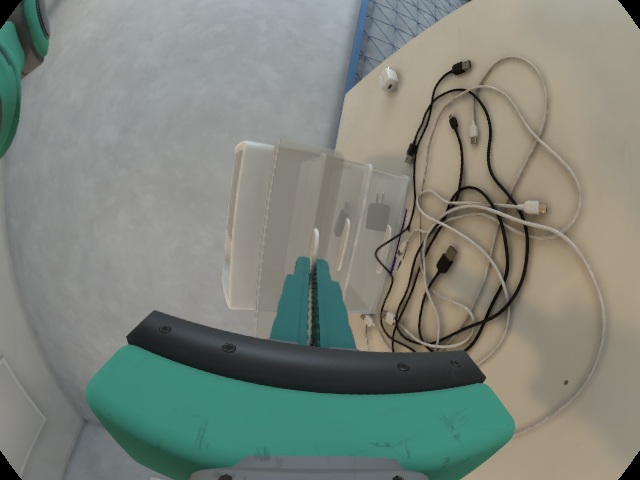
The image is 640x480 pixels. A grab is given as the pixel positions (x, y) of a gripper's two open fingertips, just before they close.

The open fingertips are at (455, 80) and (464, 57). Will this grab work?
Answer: Yes

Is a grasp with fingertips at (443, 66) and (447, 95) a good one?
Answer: No

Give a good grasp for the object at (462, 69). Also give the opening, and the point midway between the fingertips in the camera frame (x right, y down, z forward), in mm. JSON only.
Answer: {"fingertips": [[455, 61], [456, 82]], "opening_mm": 36, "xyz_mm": [178, -220, 208]}

